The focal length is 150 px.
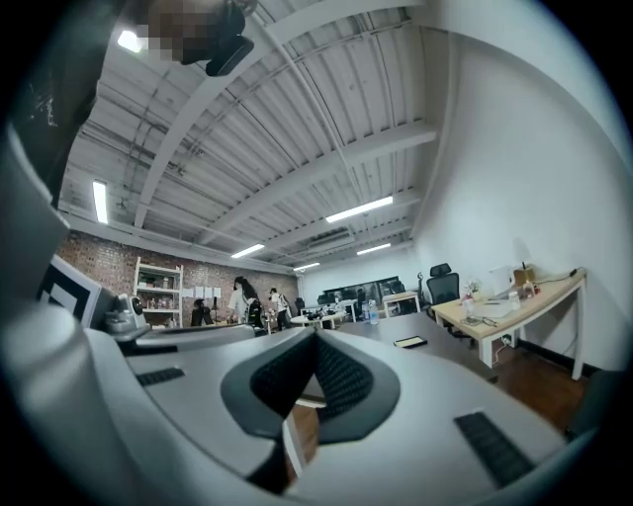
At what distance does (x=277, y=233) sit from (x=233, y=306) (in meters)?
2.615

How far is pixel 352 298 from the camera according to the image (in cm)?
519.8

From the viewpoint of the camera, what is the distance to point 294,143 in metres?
1.790

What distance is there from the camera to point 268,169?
2.129 meters

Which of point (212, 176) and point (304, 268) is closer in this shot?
point (212, 176)

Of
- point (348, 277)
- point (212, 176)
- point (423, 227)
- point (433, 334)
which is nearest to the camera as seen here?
point (433, 334)

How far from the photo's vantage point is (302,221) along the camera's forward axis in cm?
384.4

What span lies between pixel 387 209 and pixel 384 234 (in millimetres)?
1577

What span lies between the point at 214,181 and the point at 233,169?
1.503 feet

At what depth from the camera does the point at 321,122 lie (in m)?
1.537

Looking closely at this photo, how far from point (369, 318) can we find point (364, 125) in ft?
7.813

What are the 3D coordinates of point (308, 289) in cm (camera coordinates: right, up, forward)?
(-36.4, -150.9, 566.4)

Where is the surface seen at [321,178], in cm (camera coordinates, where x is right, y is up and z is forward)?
(6.6, 107.4, 209.4)

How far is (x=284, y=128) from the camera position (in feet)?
5.123

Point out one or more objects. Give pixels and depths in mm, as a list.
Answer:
- small bottle (372, 311): 1275 mm

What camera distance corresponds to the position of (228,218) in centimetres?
277.1

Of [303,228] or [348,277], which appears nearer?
[303,228]

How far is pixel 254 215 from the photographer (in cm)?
322.3
